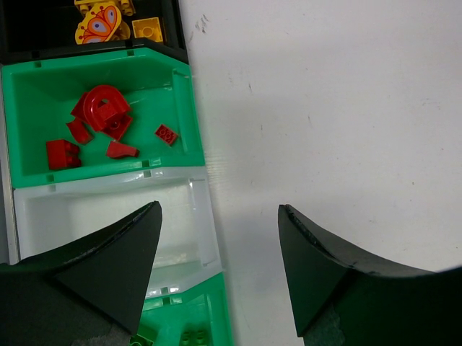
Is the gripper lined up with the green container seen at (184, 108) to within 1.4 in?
No.
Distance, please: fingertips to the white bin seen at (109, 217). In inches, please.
9.2 in.
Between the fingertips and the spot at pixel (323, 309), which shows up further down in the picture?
The spot at pixel (323, 309).
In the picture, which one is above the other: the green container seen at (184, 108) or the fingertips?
The green container seen at (184, 108).
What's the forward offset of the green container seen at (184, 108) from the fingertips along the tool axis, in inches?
6.9 in.
